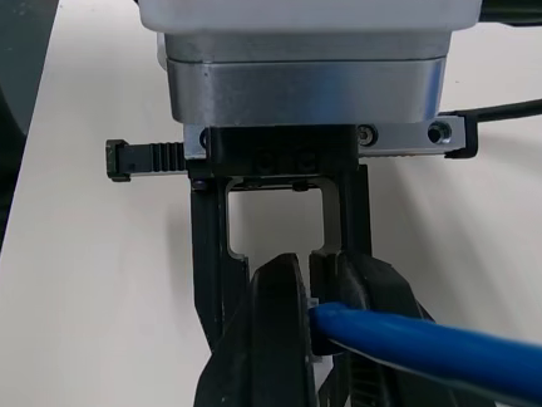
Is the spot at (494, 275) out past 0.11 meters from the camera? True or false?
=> True
